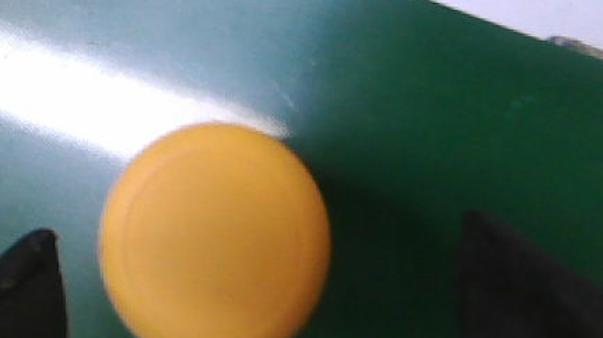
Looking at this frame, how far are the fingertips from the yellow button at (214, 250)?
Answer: Roughly 0.4 inches.
